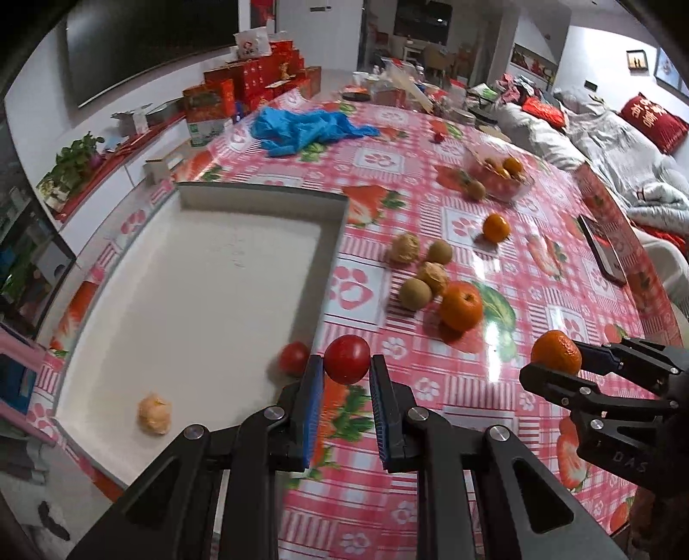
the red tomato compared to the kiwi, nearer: the red tomato
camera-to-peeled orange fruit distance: 13 centimetres
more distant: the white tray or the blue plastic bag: the blue plastic bag
